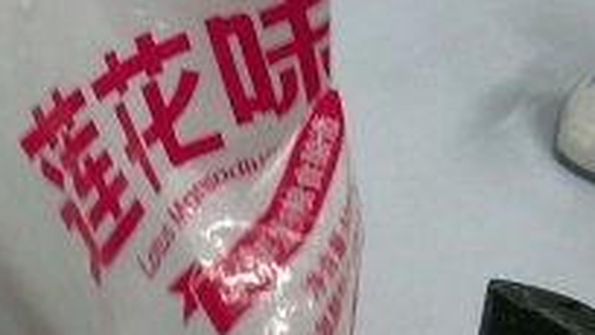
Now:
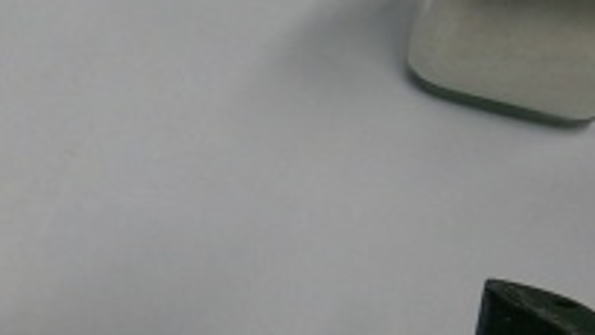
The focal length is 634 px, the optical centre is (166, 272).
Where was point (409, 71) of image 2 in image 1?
[558, 152]
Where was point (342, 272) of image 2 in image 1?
[516, 275]
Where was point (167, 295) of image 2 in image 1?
[408, 266]
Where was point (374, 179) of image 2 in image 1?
[533, 220]
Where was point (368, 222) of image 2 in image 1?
[531, 248]
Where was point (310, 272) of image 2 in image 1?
[496, 271]
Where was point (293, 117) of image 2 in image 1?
[476, 169]
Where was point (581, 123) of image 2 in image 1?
out of view
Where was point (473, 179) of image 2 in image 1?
out of view
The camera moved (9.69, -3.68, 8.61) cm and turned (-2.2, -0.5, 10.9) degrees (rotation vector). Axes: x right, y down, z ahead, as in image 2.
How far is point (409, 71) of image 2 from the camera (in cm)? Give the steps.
Same point in image 1: (558, 152)
Lens distortion: small
Corrected for the turn = (558, 152) rotated by (2.2, 0.5, -10.9) degrees = (537, 52)
Shift in x = 537 - 409 = 128 px
Pixels from centre = 537 - 166 = 371 px
Depth = (focal length × move right - pixels from centre × move ahead) / shift = (634 × 9.69 - 371 × 8.61) / 128 = (6143.46 - 3194.31) / 128 = 2949.15 / 128 = 23.0 cm
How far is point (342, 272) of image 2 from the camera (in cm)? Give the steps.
Same point in image 1: (516, 275)
Lens distortion: small
Corrected for the turn = (516, 275) rotated by (2.2, 0.5, -10.9) degrees = (516, 183)
Shift in x = 516 - 342 = 174 px
Pixels from centre = 516 - 166 = 350 px
Depth = (focal length × move right - pixels from centre × move ahead) / shift = (634 × 9.69 - 350 × 8.61) / 174 = (6143.46 - 3013.5) / 174 = 3129.96 / 174 = 18.0 cm
